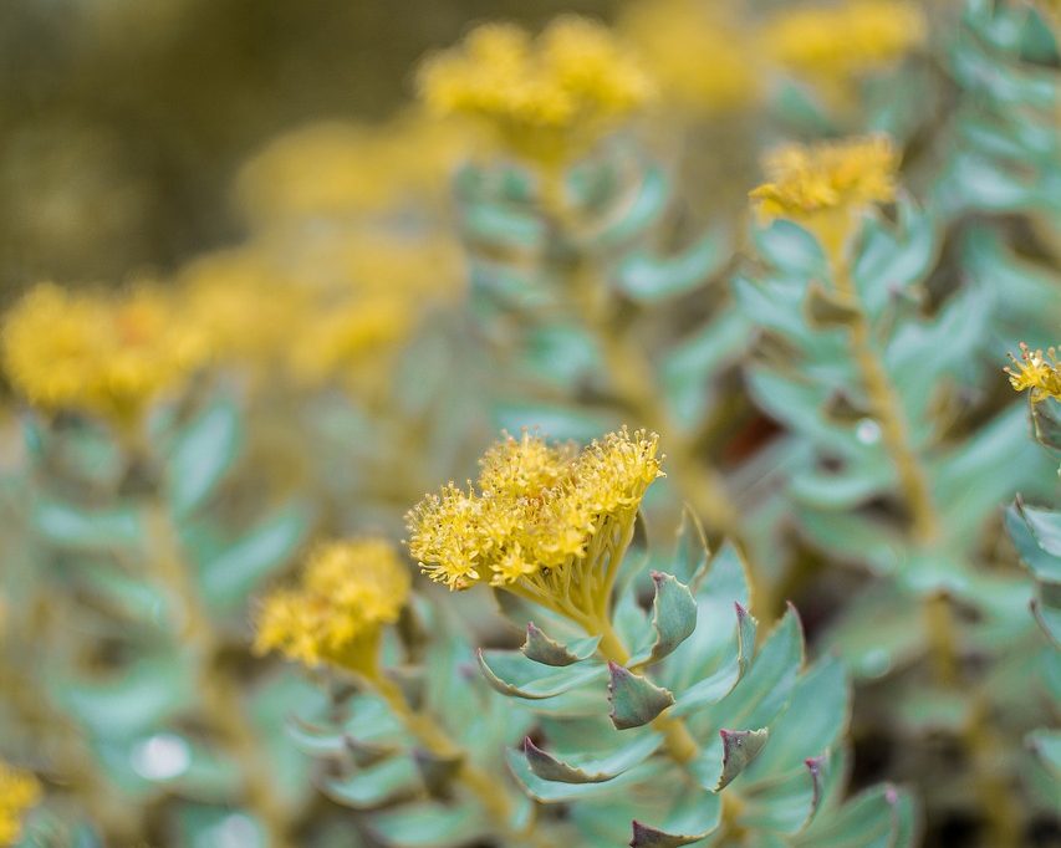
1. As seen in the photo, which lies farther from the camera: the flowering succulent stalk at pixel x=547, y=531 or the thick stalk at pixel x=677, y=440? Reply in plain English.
In this photo, of the flowering succulent stalk at pixel x=547, y=531 and the thick stalk at pixel x=677, y=440, the more distant one is the thick stalk.
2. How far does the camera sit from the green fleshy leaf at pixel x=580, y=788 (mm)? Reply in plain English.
The distance from the camera to the green fleshy leaf at pixel x=580, y=788 is 231 millimetres.
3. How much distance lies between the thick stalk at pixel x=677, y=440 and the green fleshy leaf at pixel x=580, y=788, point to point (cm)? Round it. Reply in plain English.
A straight line from the thick stalk at pixel x=677, y=440 to the green fleshy leaf at pixel x=580, y=788 would be 11 centimetres long.
